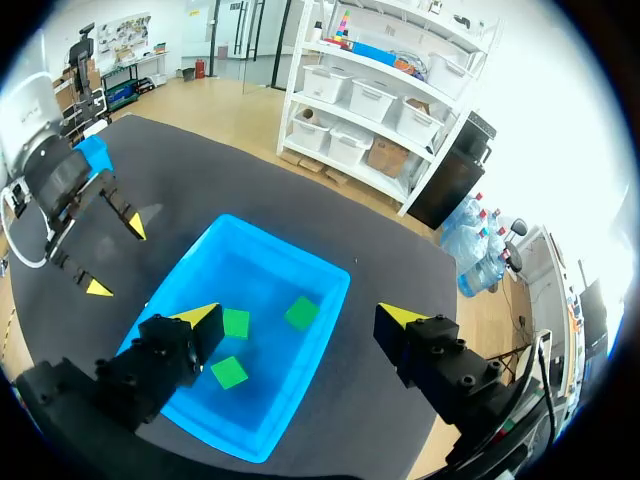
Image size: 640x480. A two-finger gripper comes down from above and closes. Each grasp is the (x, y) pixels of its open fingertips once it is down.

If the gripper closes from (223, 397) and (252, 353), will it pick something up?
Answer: Yes

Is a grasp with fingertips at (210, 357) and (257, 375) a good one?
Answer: Yes

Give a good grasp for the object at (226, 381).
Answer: [[213, 381], [251, 361]]

